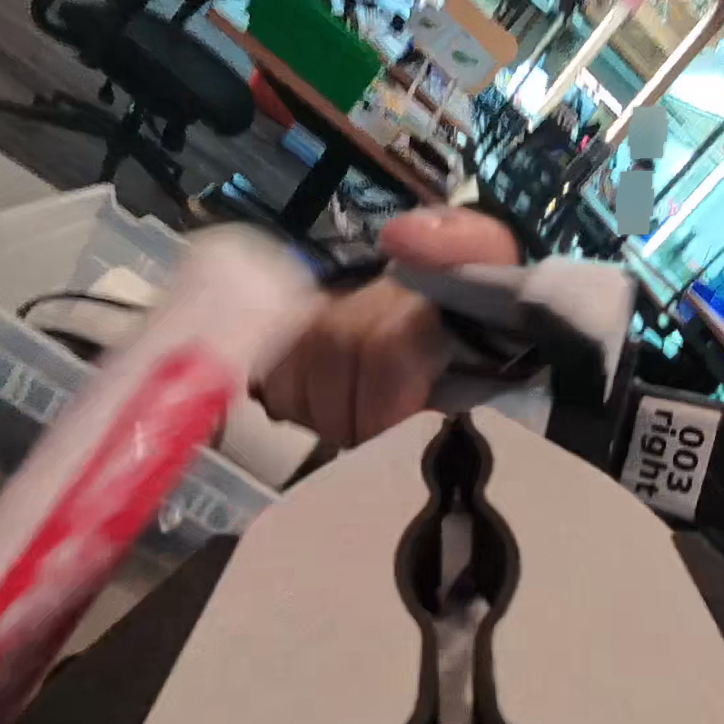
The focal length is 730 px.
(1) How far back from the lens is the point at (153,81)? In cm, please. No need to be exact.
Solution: 215 cm.
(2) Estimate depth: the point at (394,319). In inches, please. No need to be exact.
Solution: 9 in.
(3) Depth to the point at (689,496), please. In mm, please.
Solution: 240 mm.
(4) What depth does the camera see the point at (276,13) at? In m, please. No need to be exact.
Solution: 1.72 m.
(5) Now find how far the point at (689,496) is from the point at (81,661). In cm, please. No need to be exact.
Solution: 22 cm.
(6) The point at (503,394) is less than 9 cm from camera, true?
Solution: No.
